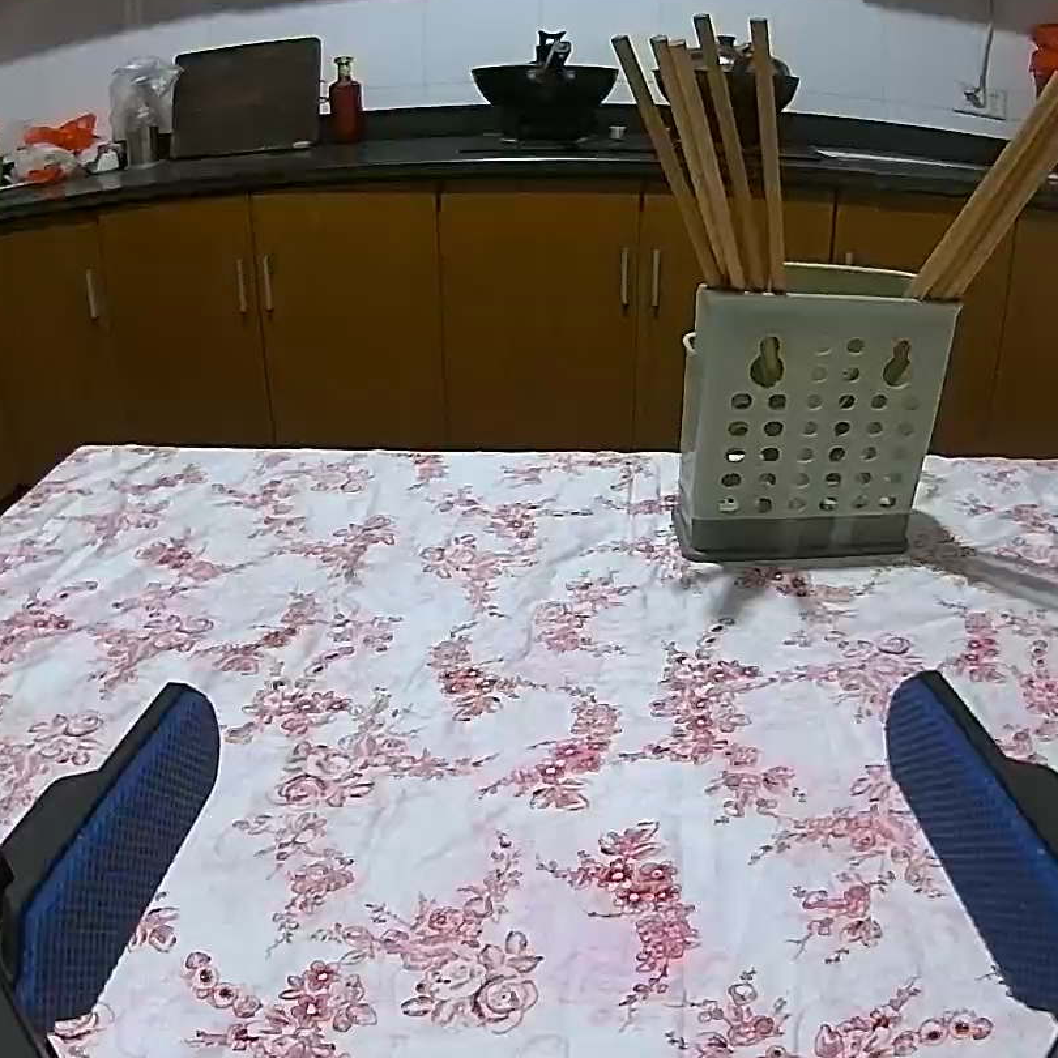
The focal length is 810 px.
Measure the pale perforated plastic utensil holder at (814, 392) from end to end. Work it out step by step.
Real span: about 15.9 cm
Edges: (807, 557), (826, 265)
Span in pixels = sqrt((826 - 807)^2 + (557 - 265)^2) = 293 px
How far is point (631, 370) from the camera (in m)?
1.609
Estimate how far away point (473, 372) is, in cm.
161.8
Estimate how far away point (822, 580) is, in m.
0.403
